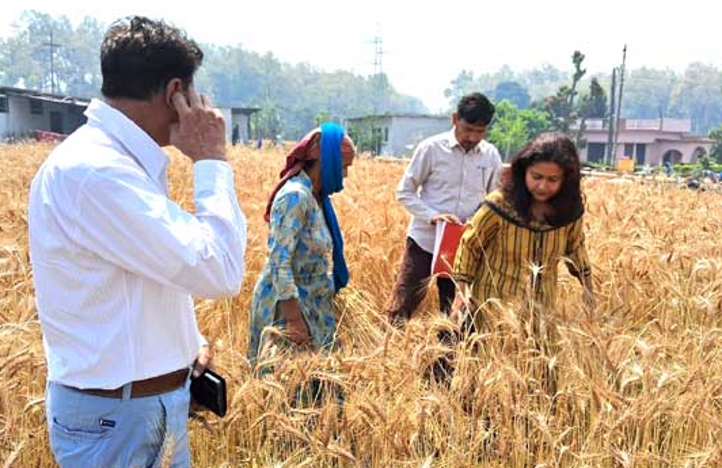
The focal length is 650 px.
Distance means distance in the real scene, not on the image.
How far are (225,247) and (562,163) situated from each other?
172 cm

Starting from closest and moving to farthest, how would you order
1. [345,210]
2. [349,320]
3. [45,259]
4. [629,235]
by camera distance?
1. [45,259]
2. [349,320]
3. [629,235]
4. [345,210]

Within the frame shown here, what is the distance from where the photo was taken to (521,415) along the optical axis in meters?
1.97

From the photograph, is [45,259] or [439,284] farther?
[439,284]

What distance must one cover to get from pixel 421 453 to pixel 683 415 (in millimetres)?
824

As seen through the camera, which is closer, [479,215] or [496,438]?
[496,438]

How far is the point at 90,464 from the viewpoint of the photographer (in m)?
1.50

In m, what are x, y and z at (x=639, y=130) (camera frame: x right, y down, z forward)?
(26.12, -9.66, 60.18)

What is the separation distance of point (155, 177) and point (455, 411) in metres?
1.15

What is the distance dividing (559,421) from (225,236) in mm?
1245

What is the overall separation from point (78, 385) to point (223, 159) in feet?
1.98

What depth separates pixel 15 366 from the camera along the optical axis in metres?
2.04

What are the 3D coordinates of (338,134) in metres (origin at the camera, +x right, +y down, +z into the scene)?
(-0.09, -0.39, 2.58)

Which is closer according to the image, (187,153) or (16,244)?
(187,153)

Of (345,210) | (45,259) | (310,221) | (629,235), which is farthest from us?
(345,210)

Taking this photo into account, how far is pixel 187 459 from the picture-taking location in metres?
1.66

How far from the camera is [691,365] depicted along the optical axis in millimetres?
2165

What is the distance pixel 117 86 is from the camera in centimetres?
147

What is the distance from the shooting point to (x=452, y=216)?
3681 mm

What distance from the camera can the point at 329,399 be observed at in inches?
78.6

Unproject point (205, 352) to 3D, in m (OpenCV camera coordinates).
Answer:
(-0.43, 0.33, 1.83)

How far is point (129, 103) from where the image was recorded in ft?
4.85

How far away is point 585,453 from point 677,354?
865mm
